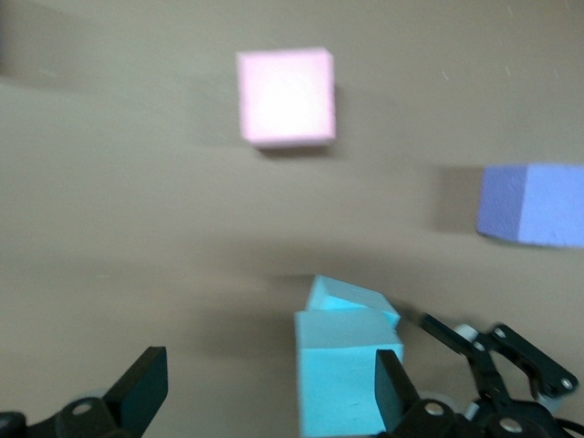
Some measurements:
how should u move the fingers to reach the blue block located at <532, 203> (side, height, depth)
Right by 7.2in, up by 2.7in, forward by 3.8in.
